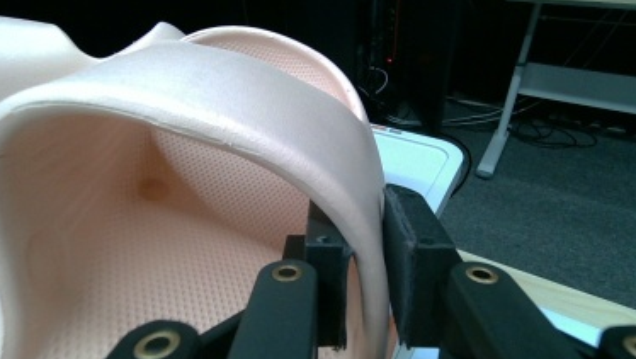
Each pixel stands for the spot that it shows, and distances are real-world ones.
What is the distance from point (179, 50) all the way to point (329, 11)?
155.6 centimetres

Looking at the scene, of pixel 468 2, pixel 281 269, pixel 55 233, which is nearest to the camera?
pixel 281 269

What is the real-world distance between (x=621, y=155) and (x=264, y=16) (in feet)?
5.677

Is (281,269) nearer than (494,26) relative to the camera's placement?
Yes

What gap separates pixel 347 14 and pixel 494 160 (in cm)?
90.9

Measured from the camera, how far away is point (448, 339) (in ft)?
0.232

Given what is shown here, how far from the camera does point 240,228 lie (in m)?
0.185

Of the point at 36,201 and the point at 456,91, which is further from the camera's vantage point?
the point at 456,91

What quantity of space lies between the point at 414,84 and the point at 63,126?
1.784 metres

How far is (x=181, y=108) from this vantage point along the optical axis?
0.074 m

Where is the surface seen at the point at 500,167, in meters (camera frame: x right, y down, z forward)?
(0.842, -0.055, 1.678)

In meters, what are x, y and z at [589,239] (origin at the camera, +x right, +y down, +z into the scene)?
(0.988, 0.217, 1.308)

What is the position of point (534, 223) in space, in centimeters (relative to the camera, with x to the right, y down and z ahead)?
(82.8, 16.9, 138.1)

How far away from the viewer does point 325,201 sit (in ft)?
0.260

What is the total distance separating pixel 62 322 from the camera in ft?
0.430

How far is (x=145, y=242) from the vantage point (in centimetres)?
17.4

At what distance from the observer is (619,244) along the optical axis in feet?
4.208

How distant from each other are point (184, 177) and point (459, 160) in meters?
0.173

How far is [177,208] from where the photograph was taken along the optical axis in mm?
186

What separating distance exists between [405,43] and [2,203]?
184.1 centimetres

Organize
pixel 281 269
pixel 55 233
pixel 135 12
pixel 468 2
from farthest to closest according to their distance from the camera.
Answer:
pixel 468 2 > pixel 135 12 > pixel 55 233 > pixel 281 269

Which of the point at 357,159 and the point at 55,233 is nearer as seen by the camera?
the point at 357,159

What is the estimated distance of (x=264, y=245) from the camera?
0.596 ft
